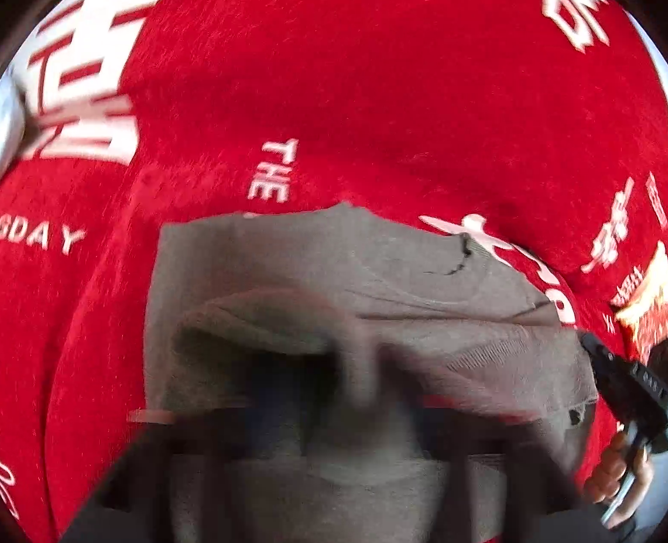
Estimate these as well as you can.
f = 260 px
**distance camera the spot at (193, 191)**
About 20.8 centimetres.

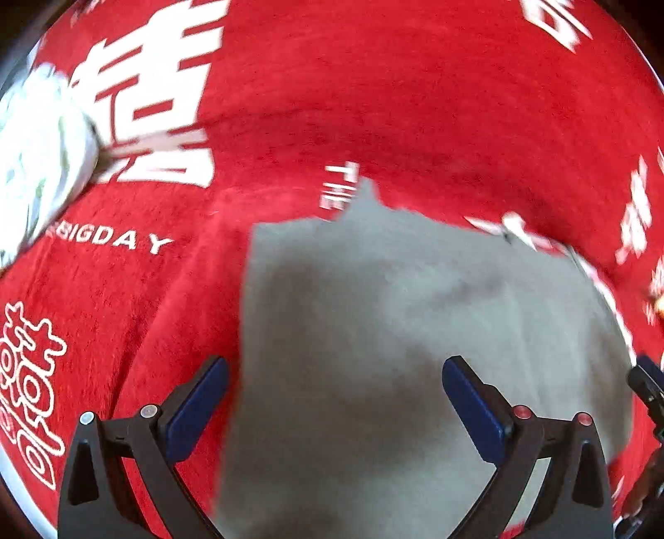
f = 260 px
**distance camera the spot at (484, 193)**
About 26.6 centimetres.

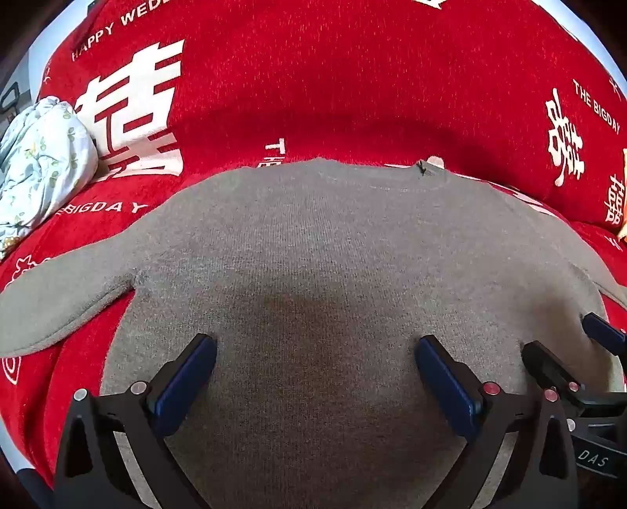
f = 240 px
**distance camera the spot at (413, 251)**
About 15.9 centimetres.

